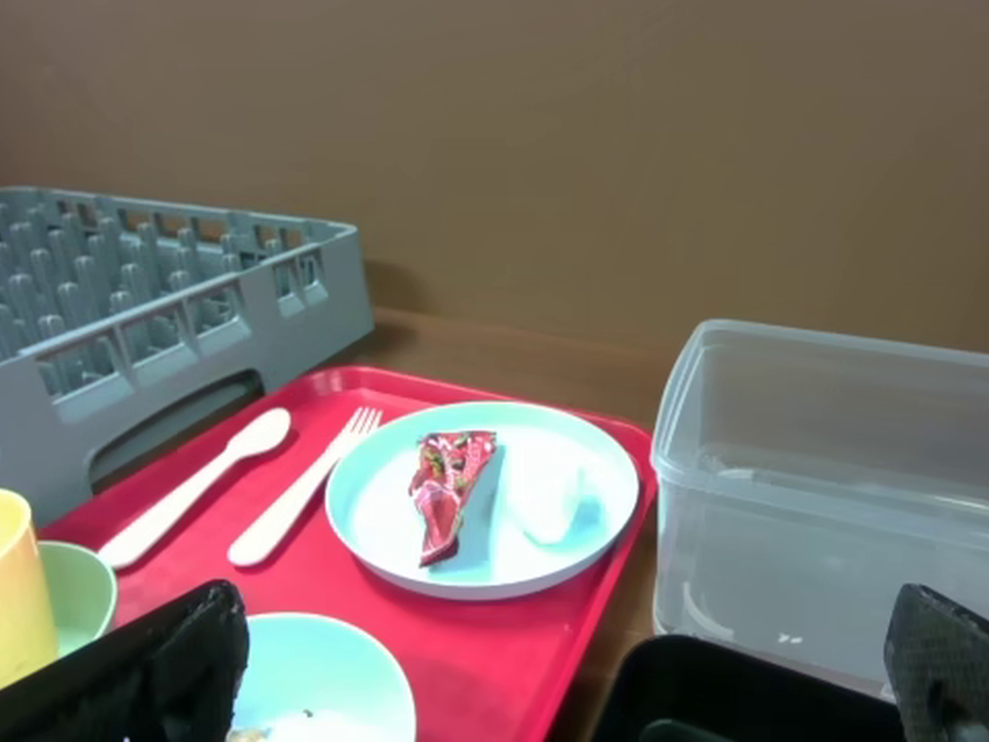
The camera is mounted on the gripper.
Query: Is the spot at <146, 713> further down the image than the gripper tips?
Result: yes
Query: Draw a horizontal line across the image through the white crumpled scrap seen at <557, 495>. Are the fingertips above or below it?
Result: below
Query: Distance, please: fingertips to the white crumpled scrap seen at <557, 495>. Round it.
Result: 31 centimeters
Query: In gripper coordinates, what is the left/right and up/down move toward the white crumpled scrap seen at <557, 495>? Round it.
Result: 1 centimeter left and 16 centimeters down
